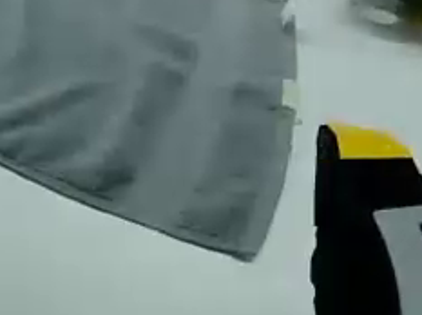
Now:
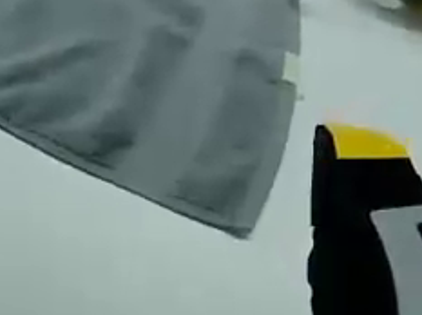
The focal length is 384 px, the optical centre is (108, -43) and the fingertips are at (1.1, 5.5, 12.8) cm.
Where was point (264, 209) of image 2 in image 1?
[268, 237]
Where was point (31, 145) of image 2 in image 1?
[35, 182]
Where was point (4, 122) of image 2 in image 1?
[9, 161]
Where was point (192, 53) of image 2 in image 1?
[189, 89]
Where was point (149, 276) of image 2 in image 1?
[155, 302]
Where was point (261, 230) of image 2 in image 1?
[265, 255]
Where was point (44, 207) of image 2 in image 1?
[50, 241]
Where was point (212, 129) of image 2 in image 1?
[212, 162]
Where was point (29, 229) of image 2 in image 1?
[36, 261]
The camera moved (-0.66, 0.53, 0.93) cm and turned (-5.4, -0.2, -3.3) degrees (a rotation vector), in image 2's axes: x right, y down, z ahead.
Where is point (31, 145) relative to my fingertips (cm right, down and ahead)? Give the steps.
Match in image 1: (35, 182)
Lens distortion: too large to triangulate
Depth by eye ≈ 22.7 cm
Right of the camera ≈ -5.1 cm
Down from the camera ≈ 12.4 cm
From the fingertips = (right, down, depth) - fingertips = (-5.1, 12.4, 22.7) - (1.1, 5.5, 12.8) = (-6.2, 6.9, 9.9) cm
Between the fingers? no
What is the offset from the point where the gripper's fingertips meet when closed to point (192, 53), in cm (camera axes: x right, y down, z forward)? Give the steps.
Match in image 1: (189, 89)
Lens distortion: noticeable, but triangulation still works here
Corrected for the turn = (189, 89) rotated by (5.4, 0.2, 3.3) degrees = (182, 54)
Shift in x = 182 - 192 = -10 px
Pixels from centre = 182 - 108 = 74 px
Depth = (focal length · move right - pixels from centre · move ahead) / shift = (384 · (-0.66) - 74 · 0.93) / (-10) = (-253.44 - 68.82) / (-10) = -322.26 / (-10) = 32.2 cm
Right of the camera ≈ 7.3 cm
Down from the camera ≈ 8.4 cm
From the fingertips = (right, down, depth) - fingertips = (7.3, 8.4, 32.2) - (1.1, 5.5, 12.8) = (6.2, 2.9, 19.4) cm
Between the fingers? no
